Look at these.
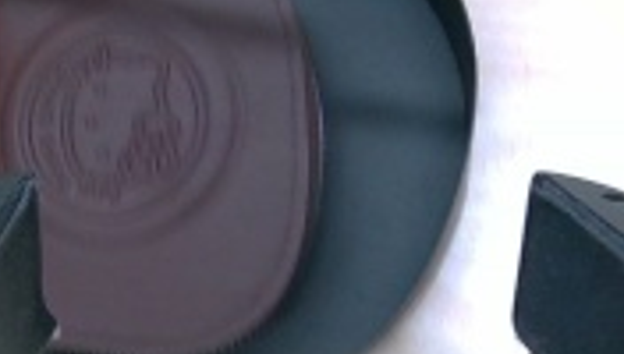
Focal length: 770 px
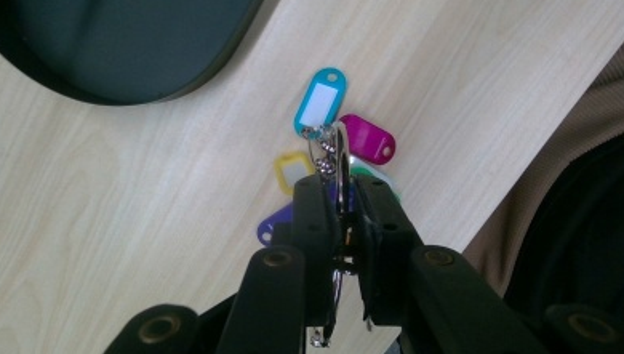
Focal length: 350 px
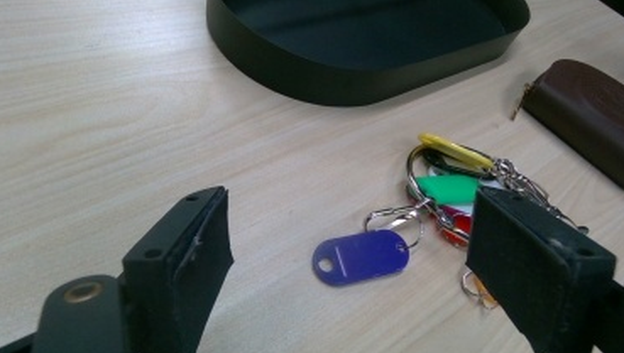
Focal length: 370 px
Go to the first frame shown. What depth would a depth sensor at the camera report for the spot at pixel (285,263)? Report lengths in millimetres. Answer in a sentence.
In camera coordinates, the spot at pixel (285,263) has a depth of 173 mm.
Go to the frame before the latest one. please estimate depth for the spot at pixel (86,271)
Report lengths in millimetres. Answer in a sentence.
The camera's distance to the spot at pixel (86,271) comes out to 242 mm.
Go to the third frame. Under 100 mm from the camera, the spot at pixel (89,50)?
No
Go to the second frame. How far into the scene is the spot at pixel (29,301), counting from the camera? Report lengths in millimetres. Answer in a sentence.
The spot at pixel (29,301) lies at roughly 246 mm from the camera.
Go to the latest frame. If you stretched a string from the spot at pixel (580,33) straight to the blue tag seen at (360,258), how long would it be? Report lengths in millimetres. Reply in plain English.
Straight-line distance, the spot at pixel (580,33) to the blue tag seen at (360,258): 417 mm.
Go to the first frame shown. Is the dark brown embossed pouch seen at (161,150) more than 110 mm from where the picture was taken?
Yes
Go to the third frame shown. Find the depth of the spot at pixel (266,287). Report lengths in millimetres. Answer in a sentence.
The camera is separated from the spot at pixel (266,287) by 152 mm.
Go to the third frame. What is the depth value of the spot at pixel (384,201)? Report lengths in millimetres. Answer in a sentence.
The camera depth at the spot at pixel (384,201) is 195 mm.
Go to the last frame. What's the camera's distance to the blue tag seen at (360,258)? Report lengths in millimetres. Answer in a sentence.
By my estimate, the blue tag seen at (360,258) is 166 mm from the camera.
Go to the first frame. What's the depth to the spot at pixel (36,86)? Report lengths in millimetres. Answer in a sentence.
Looking through the camera, the spot at pixel (36,86) is about 187 mm away.
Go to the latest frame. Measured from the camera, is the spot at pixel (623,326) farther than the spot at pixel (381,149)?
No
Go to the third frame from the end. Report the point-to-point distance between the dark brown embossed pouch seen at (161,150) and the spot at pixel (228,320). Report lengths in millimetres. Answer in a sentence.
The estimated distance from the spot at pixel (228,320) to the dark brown embossed pouch seen at (161,150) is 43 mm.
